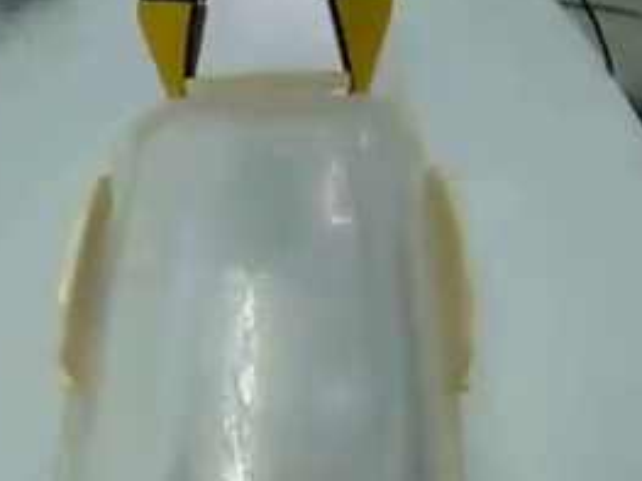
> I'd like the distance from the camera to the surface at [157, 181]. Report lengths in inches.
9.2
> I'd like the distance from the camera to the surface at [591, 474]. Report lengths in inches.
7.6
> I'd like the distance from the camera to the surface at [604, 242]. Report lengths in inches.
10.2
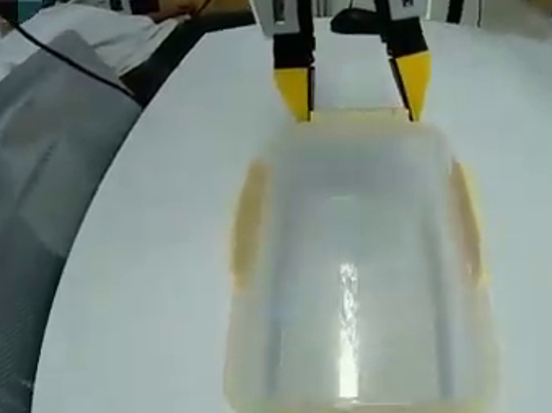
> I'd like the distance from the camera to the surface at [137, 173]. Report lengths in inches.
13.4
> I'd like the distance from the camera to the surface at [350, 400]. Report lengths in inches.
5.9
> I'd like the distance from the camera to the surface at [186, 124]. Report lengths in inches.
15.0
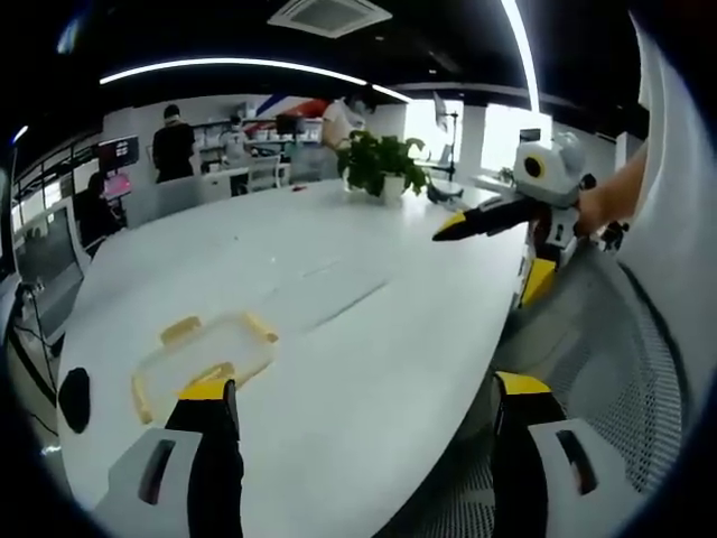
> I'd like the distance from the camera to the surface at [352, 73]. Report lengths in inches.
158.9
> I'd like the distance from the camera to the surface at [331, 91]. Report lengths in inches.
180.6
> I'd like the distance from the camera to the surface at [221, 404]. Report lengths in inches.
2.8
